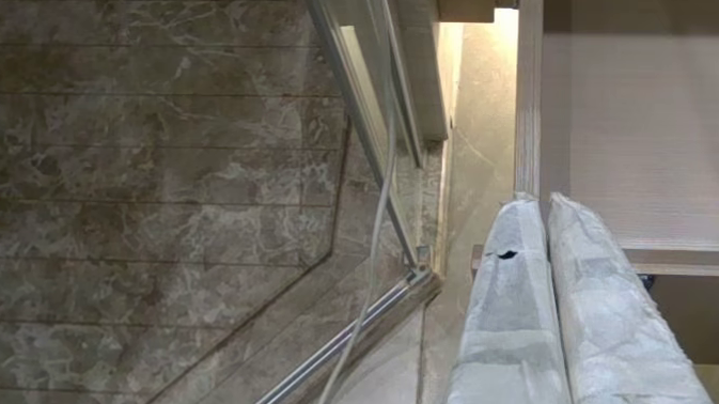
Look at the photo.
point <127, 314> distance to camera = 84.2 cm
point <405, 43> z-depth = 67.9 cm
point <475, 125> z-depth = 90.8 cm
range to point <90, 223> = 90.5 cm
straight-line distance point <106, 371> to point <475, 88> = 56.4 cm
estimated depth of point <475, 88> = 93.1 cm
